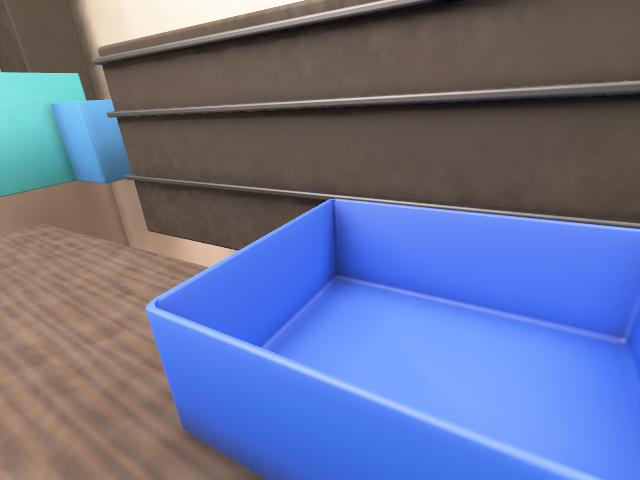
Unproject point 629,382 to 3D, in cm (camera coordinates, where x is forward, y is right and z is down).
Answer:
(31.6, 28.4, 13.1)

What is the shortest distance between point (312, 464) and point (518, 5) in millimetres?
524

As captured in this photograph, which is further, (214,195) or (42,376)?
(214,195)

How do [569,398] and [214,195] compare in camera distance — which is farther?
[214,195]

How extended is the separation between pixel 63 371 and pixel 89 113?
3.599ft

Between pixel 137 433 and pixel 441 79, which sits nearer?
pixel 137 433

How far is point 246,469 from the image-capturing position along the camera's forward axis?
270 millimetres

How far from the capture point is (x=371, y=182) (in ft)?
1.944

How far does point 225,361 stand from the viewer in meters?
0.223

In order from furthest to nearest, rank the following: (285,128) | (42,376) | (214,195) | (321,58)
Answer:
(214,195), (285,128), (321,58), (42,376)

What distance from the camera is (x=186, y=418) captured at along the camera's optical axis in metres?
0.289

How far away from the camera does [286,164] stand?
0.669 metres

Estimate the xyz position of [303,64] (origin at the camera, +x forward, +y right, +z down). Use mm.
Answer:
(576, -28, -294)

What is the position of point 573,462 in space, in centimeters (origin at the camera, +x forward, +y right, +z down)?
(25.4, 18.7, 16.4)

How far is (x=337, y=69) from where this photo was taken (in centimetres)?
55.0

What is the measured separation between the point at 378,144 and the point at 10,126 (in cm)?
129.2

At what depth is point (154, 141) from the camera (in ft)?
2.770

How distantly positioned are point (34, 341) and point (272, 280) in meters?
0.326

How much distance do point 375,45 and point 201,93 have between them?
15.17 inches

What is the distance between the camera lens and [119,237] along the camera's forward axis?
6.488 ft

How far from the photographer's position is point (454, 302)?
0.445 m

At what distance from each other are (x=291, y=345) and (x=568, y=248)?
31.4cm

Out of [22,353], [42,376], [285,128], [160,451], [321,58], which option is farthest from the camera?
[285,128]
